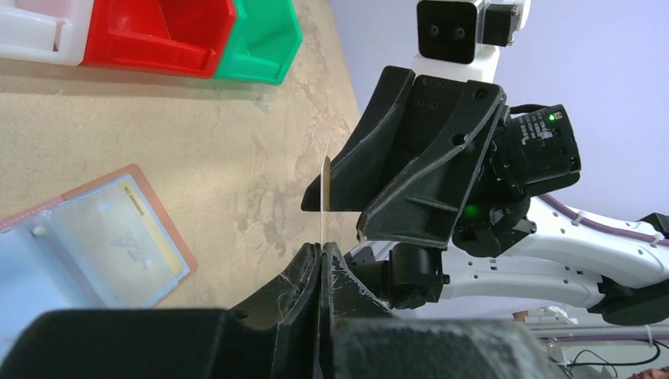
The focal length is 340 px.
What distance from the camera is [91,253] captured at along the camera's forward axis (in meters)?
0.23

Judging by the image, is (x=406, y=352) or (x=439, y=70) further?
(x=439, y=70)

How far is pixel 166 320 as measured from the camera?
3.2cm

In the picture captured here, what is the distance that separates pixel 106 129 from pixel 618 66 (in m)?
0.73

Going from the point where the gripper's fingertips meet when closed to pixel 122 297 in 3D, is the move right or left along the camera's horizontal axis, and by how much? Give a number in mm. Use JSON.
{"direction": "left", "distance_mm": 146}

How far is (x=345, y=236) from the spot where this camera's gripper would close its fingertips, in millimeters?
429

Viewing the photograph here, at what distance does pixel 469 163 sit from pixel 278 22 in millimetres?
326

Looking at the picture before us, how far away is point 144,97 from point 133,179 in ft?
0.26

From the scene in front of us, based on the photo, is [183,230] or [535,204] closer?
[183,230]

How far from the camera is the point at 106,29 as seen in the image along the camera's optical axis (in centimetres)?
22.3

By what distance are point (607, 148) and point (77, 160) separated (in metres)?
0.74

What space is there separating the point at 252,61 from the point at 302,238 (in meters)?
0.23

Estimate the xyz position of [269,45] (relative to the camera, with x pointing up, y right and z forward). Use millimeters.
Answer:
(184, -87, 421)

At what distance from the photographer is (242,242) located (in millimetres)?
361

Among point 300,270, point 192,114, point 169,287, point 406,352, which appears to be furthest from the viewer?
point 192,114

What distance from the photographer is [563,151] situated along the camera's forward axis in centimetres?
23.9

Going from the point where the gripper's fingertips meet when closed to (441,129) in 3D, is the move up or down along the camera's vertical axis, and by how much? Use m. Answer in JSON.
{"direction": "up", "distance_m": 0.064}

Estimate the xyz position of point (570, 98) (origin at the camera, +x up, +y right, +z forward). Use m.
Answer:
(0.168, 0.411, 0.595)

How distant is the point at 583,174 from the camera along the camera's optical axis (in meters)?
0.60

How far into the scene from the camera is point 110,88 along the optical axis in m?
0.27

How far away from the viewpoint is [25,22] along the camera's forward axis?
189 mm

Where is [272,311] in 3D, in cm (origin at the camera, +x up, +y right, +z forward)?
(-2.6, -1.4, 7.3)

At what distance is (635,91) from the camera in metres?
0.56

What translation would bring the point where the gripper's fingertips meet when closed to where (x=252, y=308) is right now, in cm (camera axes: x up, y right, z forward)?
(-0.1, -1.2, -7.3)

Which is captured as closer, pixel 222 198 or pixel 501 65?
pixel 222 198

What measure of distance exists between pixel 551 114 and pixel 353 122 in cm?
49.2

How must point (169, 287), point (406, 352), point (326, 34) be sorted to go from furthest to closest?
point (326, 34)
point (169, 287)
point (406, 352)
